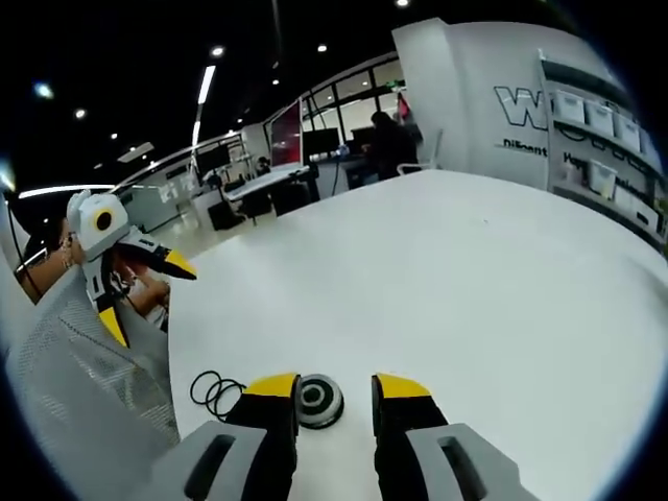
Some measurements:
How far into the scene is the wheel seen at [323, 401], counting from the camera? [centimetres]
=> 13.6 cm
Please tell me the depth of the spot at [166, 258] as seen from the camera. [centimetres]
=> 20.7 cm
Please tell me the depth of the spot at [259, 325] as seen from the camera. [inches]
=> 9.6 in
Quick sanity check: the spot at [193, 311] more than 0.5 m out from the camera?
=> No
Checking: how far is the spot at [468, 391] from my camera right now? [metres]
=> 0.132 m
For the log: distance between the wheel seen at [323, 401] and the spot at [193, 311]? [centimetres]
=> 26.4 cm
